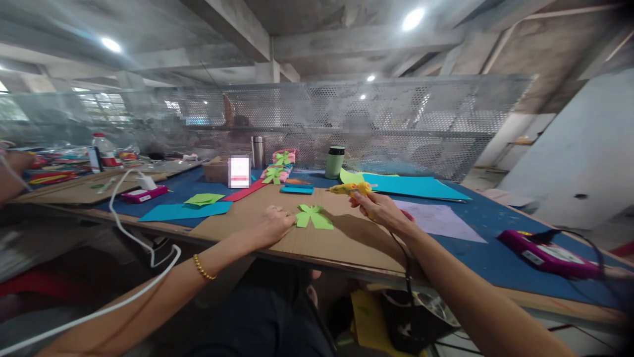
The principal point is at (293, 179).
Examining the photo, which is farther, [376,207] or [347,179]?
[347,179]

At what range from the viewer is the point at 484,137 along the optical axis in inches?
23.47

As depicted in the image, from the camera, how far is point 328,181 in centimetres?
67.5

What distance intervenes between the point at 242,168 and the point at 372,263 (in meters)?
0.532

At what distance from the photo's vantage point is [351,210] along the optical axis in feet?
1.426

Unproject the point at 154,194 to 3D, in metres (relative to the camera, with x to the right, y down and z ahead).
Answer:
(-0.451, 0.064, 0.502)

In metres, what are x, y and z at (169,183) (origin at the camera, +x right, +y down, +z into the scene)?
(-0.500, 0.019, 0.625)

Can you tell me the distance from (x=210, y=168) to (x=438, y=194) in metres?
0.830

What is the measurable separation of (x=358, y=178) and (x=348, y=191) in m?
0.365

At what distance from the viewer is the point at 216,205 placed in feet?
1.510

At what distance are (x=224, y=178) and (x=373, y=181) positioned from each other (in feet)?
2.049

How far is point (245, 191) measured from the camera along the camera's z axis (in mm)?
565

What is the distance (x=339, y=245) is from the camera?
31.0 centimetres

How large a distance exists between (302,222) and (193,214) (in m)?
0.290

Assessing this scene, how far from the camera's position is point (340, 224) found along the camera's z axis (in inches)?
14.98

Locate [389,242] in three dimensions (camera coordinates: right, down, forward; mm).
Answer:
(199, 171, 316)

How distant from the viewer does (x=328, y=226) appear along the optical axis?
372 millimetres

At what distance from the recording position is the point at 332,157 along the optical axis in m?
0.661

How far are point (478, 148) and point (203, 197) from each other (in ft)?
3.536
